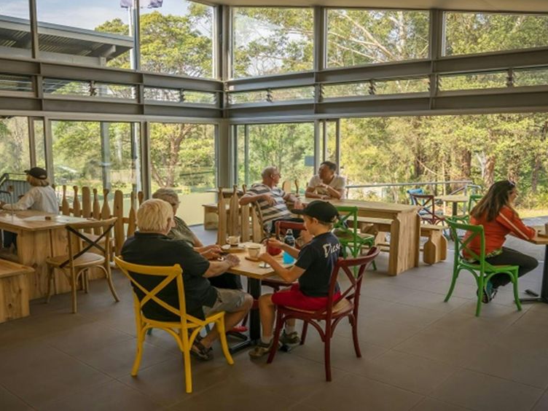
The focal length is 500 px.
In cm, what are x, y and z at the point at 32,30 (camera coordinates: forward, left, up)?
(725, 348, 252)

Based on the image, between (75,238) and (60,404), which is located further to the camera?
(75,238)

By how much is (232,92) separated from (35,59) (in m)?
3.73

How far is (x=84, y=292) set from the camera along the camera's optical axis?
5215 millimetres

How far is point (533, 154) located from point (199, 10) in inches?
279

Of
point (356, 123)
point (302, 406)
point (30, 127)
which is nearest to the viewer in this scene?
point (302, 406)

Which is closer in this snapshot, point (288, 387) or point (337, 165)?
point (288, 387)

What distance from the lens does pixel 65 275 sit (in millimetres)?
5246

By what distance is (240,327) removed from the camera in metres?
4.06

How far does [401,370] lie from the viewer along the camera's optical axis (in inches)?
134

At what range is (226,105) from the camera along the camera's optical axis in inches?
395

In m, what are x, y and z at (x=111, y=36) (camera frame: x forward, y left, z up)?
(8.21, 2.66, 2.75)

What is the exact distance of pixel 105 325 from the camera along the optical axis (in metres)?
4.26

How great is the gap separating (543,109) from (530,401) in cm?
449

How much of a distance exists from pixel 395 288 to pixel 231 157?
220 inches

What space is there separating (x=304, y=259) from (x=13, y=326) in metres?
2.72

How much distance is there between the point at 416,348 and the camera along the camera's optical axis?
3765 mm

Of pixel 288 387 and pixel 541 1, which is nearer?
pixel 288 387

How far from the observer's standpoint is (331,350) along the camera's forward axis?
3731 millimetres

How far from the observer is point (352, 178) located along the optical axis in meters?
9.43

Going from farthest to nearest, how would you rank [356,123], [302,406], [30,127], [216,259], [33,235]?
[356,123] → [30,127] → [33,235] → [216,259] → [302,406]

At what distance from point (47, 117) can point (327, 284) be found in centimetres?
584

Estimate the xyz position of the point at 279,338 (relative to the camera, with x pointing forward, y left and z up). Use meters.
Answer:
(3.73, -0.04, -0.99)
